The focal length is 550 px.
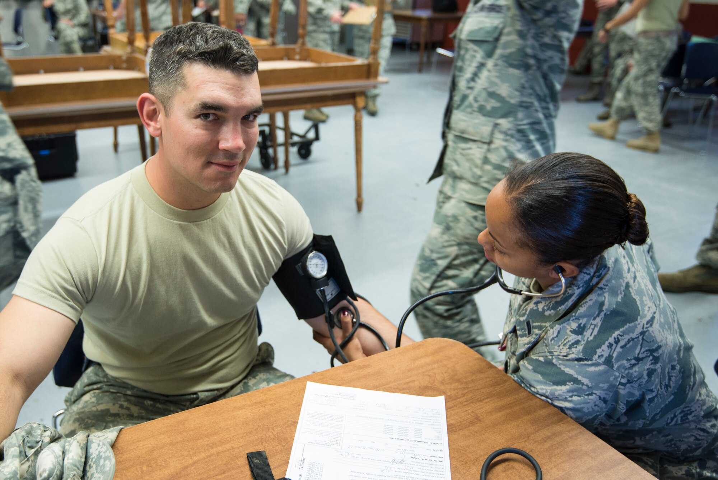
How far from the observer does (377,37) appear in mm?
2785

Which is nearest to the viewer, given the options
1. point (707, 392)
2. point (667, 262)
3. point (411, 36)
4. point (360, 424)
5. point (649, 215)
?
point (360, 424)

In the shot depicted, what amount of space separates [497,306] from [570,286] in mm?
1454

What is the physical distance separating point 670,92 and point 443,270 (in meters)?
4.56

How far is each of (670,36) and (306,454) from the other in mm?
4551

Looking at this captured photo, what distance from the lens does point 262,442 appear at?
0.81m

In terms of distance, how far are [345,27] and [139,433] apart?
8.75 meters

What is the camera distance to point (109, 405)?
3.76 ft

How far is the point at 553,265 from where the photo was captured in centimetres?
94

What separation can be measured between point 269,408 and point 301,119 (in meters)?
4.34

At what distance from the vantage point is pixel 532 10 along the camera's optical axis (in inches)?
61.1

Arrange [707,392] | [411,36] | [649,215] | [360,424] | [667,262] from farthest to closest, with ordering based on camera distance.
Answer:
[411,36] → [649,215] → [667,262] → [707,392] → [360,424]

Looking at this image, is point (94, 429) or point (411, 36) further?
point (411, 36)

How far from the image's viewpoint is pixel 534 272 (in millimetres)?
968

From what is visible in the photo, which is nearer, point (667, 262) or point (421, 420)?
point (421, 420)

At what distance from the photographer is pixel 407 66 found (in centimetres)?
782

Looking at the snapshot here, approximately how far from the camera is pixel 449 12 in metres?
7.48

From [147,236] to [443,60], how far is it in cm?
804

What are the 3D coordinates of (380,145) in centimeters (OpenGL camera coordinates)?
(17, 75, -438)

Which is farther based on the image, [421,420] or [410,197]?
[410,197]

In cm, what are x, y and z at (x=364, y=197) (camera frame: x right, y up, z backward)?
(3, 26, -338)

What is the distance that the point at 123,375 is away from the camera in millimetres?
1159

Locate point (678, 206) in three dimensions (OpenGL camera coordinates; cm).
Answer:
(196, 20, -339)
